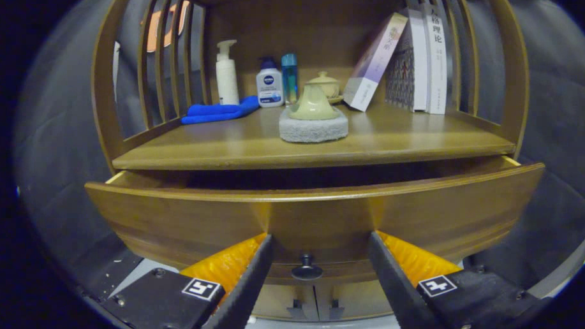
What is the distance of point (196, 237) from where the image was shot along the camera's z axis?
15.3cm

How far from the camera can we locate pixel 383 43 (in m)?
0.27

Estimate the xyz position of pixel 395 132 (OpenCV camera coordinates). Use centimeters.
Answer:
(11.7, -4.1, 21.0)

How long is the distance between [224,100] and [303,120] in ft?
0.99

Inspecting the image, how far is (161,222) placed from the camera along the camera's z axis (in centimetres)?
15.2

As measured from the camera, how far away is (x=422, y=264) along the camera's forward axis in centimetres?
8.2

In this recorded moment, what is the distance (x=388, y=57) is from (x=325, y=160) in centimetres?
27.4

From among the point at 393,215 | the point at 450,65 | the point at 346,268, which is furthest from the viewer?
the point at 450,65

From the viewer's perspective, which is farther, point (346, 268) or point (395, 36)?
point (395, 36)

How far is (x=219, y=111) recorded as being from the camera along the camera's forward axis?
1.216 ft

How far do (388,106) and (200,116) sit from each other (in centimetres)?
38.9

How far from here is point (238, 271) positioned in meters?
0.10

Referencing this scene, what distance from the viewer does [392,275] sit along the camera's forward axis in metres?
0.08

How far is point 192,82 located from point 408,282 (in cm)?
53.7

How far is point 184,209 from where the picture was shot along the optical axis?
0.14 metres

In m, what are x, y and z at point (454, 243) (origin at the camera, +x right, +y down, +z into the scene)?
(0.150, 0.091, 0.135)

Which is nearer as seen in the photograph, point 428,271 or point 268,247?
point 428,271

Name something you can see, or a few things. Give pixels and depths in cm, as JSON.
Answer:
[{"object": "pulled-out drawer", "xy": [171, 219], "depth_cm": 14.8}]
